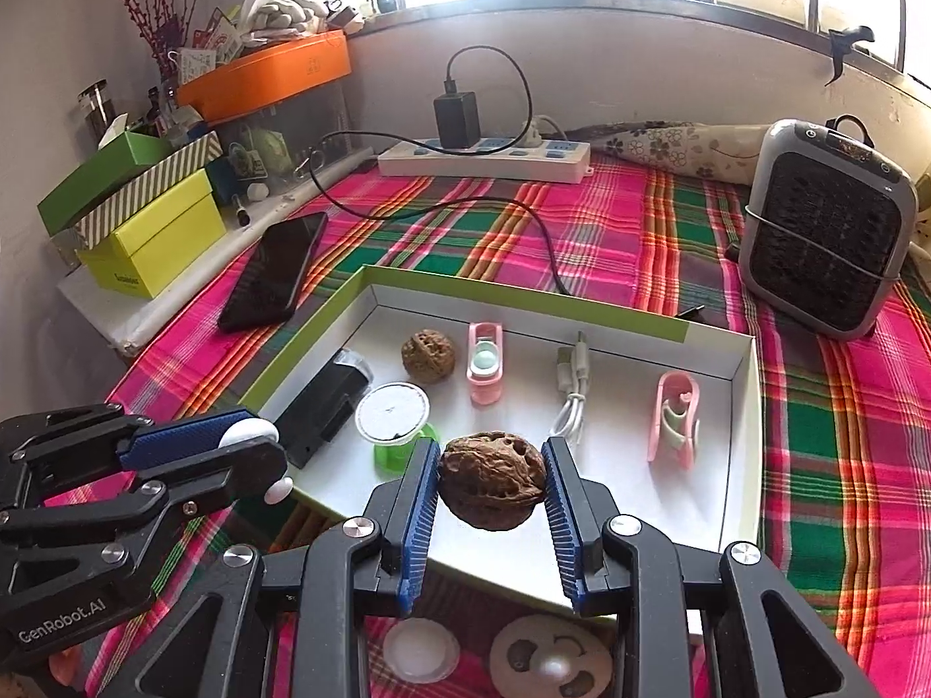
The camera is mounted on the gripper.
Operator: Would a depth camera at this viewpoint give the white round lid a lesser depth reading than the black phone?
Robot: Yes
Operator: If the walnut and the panda-face disc were lined up directly in front of the lens without changing how far each is from it, which would be at least partly hidden, the walnut or the panda-face disc?
Robot: The walnut
Operator: After rotating the frame by 180°, which direction from the black phone, left or right, would you look to find the white round lid?
Robot: Left
Operator: If the column index for the black phone were accidentally copied from the walnut, would it be too large or too small, with columns numbered left to right?
Robot: Too large
Operator: If a sensor reports each object's distance from the lens in meters, which reading would be higher, the black phone or the panda-face disc?
Robot: The black phone
Operator: If this image loads line by line from the top down, which of the white round lid or the pink clip appears on screen first?
Robot: The pink clip
